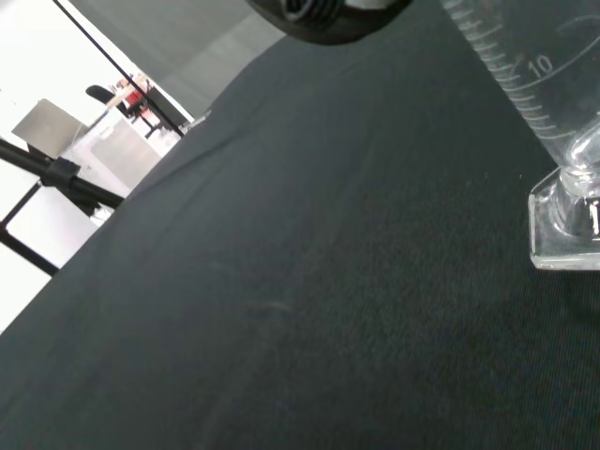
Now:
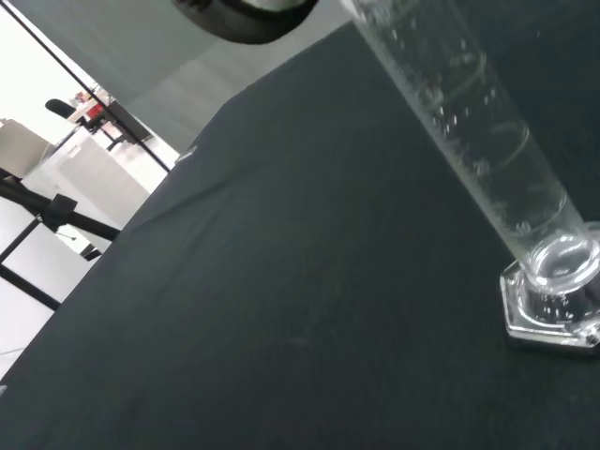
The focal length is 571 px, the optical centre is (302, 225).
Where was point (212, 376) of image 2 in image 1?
[177, 346]
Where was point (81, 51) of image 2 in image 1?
[104, 20]
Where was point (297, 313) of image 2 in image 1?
[282, 270]
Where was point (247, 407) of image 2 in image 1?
[208, 384]
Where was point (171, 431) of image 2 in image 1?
[122, 411]
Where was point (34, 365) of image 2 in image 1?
[17, 335]
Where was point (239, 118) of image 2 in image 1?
[256, 78]
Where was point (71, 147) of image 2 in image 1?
[104, 128]
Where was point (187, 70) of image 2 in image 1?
[212, 40]
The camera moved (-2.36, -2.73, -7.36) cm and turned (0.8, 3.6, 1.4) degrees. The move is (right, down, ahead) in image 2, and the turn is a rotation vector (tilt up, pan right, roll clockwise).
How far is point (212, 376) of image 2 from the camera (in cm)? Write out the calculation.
Same point in image 1: (177, 346)
Lens distortion: small
Without the rotation = (177, 346) rotated by (-0.8, -3.6, -1.4) degrees = (142, 360)
Parallax in x = 142 - 212 = -70 px
Pixels from centre = 142 - 302 = -160 px
Depth = (focal length × move right - pixels from centre × move ahead) / parallax = (571 × (-2.36) - (-160) × (-7.36)) / (-70) = (-1347.56 - 1177.6) / (-70) = -2525.16 / (-70) = 36.1 cm
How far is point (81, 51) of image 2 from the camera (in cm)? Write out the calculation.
Same point in image 1: (104, 20)
Lens distortion: small
Without the rotation = (104, 20) rotated by (-0.8, -3.6, -1.4) degrees = (59, 29)
Parallax in x = 59 - 81 = -22 px
Pixels from centre = 59 - 302 = -243 px
Depth = (focal length × move right - pixels from centre × move ahead) / parallax = (571 × (-2.36) - (-243) × (-7.36)) / (-22) = (-1347.56 - 1788.48) / (-22) = -3136.04 / (-22) = 142.5 cm
